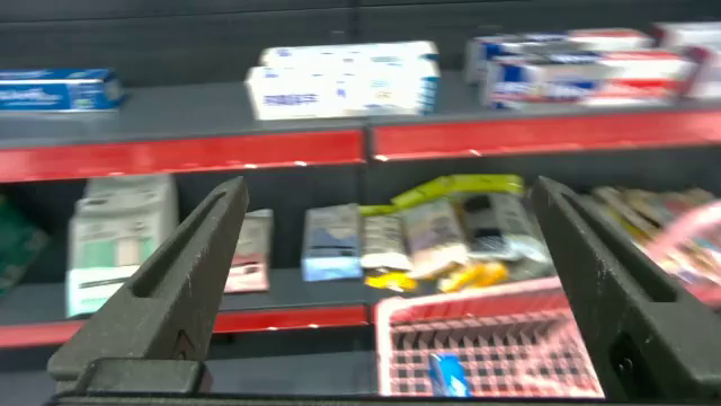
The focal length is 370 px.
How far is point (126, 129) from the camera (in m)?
0.46
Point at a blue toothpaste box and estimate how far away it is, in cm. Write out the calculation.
Pixel: (36, 89)
Edges: (61, 69), (61, 111)
Size in pixels = 111 - 69 = 42 px
True size ≈ 5.4 cm
Distance = focal length * true size / size in pixels = 370 * 5.4 / 42 = 47.6 cm
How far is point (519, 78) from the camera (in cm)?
44.7
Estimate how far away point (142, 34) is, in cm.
65.2
